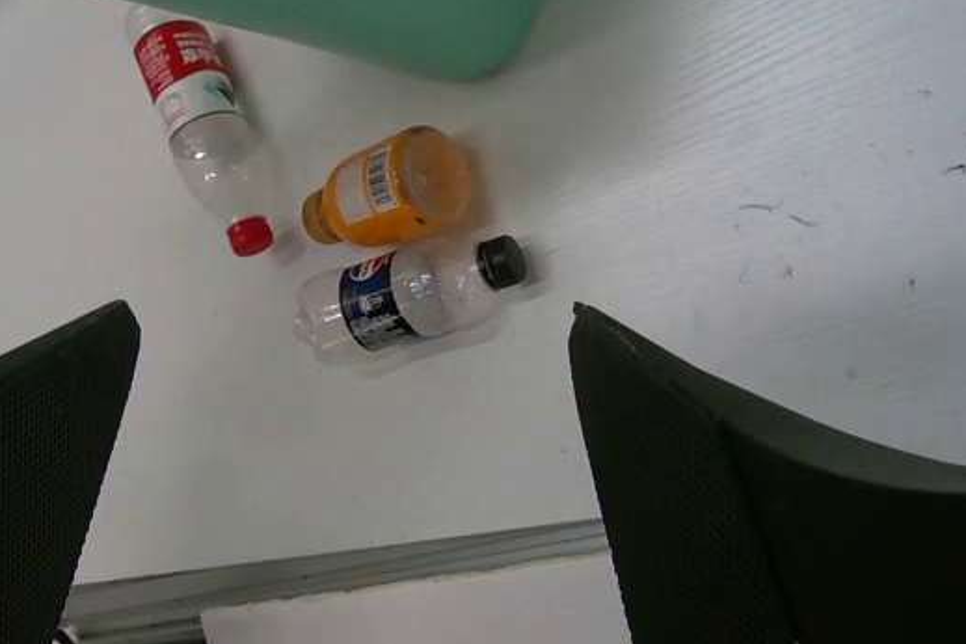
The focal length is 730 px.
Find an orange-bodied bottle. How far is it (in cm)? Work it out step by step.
Pixel: (401, 190)
Edges: (365, 148), (406, 240)
Span in the image = √((406 − 365)² + (240 − 148)²) = 101 px
Physical span ≈ 6.1 cm
Distance from the camera = focal length × physical span / span in the image = 730 × 6.1 / 101 = 44.1 cm
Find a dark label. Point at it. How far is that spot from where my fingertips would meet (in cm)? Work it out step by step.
Where the fingertips would meet: pixel (351, 319), depth ≈ 14.9 cm
Dark label: pixel (375, 321), depth ≈ 45.0 cm
Forward = object depth − fingertip depth = 45.0 − 14.9 = 30.1 cm
Right of the fingertips ≈ 0.2 cm
Down from the fingertips ≈ 3.4 cm
Total distance = √(forward² + right² + down²) = √(30.1² + 0.2² + 3.4²) = 30.3 cm
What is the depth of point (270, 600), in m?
0.573
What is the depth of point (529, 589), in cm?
44.3
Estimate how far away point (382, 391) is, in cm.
51.2
